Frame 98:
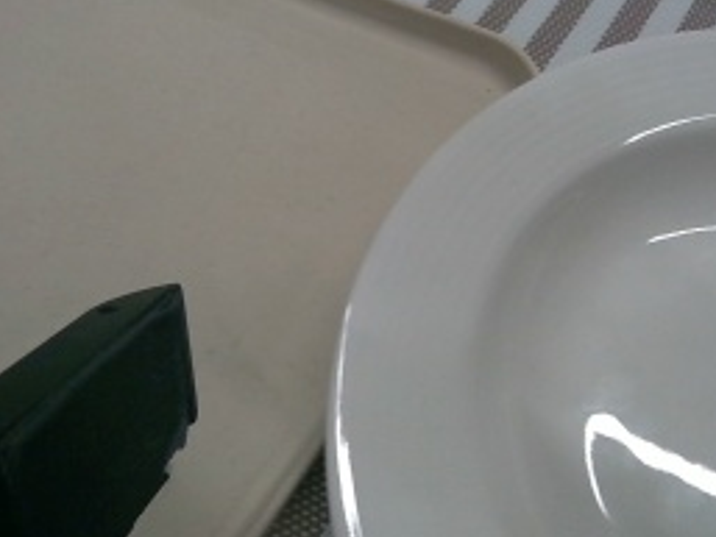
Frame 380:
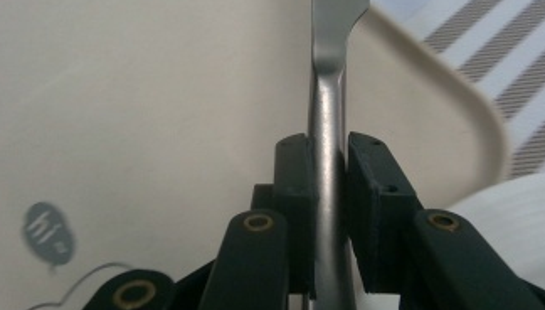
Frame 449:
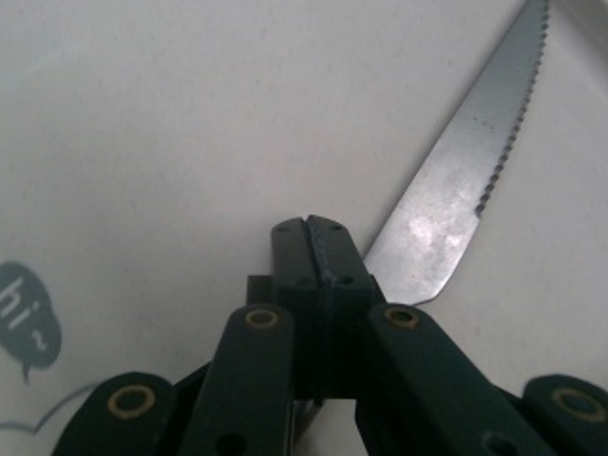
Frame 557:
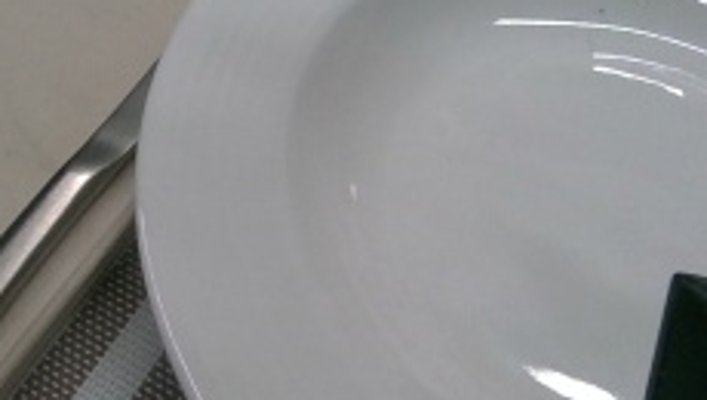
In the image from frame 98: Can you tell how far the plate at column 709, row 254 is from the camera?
The camera is 0.156 metres from the plate at column 709, row 254.
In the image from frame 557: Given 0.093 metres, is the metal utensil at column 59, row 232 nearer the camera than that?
No.
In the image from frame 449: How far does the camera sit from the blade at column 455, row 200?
Somewhere near 0.118 metres.
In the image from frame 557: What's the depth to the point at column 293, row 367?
Approximately 0.115 metres.
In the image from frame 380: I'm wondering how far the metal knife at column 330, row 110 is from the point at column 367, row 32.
approx 0.088 metres
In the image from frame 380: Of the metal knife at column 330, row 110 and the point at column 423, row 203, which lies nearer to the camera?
I'd say the metal knife at column 330, row 110.
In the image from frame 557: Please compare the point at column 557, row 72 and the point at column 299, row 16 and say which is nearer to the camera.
the point at column 299, row 16
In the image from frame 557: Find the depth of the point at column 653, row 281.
The camera is 0.158 metres from the point at column 653, row 281.
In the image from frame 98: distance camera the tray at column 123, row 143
The camera is 0.221 metres from the tray at column 123, row 143.
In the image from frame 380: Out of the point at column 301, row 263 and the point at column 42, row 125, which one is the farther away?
The point at column 42, row 125 sits farther back.
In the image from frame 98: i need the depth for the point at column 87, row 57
0.247 metres.
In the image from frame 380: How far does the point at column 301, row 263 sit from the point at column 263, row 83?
Close to 0.117 metres.
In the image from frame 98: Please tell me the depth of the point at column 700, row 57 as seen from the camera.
0.158 metres, roughly.
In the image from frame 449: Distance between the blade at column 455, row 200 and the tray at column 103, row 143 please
I'd say 0.102 metres.
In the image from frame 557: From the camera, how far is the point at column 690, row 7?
It's roughly 0.192 metres from the lens.
